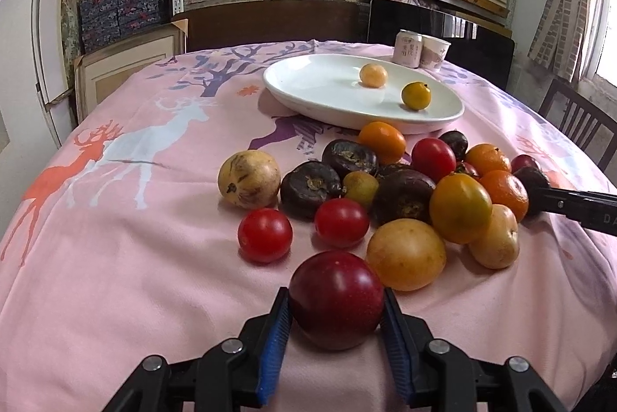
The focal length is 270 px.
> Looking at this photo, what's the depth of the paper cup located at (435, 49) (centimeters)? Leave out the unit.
50.6
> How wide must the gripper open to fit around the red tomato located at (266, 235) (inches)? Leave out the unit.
1.1
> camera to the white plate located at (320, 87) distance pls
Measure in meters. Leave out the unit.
0.339
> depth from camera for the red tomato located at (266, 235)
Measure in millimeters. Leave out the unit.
135
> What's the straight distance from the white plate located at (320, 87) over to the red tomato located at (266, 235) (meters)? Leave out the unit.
0.284
